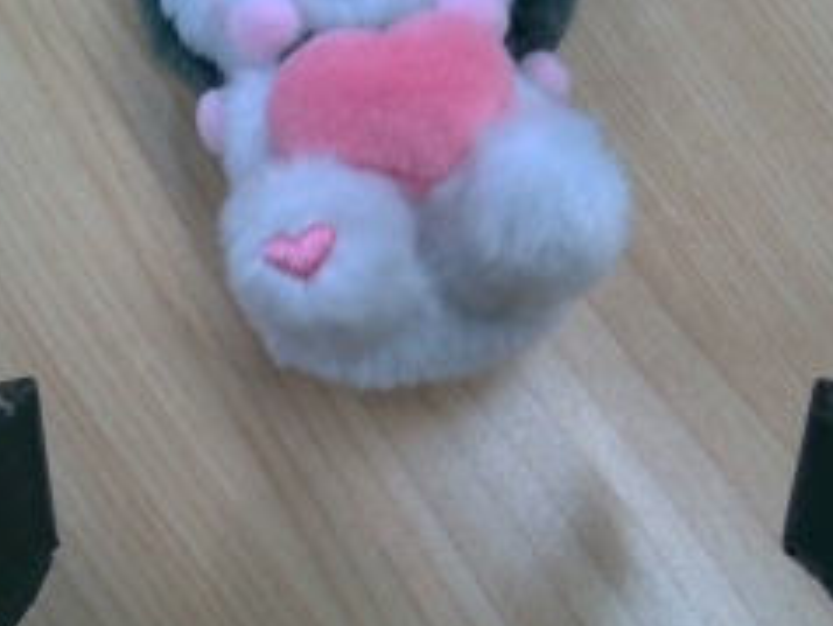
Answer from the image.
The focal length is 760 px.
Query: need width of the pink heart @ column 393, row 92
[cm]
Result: 2.7 centimeters.
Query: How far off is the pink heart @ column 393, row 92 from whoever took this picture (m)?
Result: 0.091 meters.
